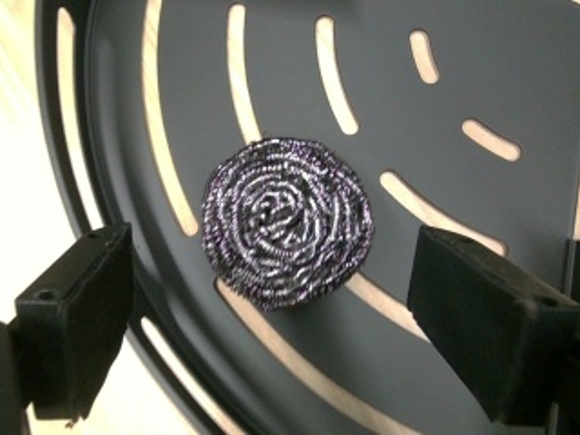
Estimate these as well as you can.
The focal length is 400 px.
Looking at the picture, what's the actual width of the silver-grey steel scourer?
approx. 2.2in
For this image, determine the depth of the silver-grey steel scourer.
approx. 5.0in
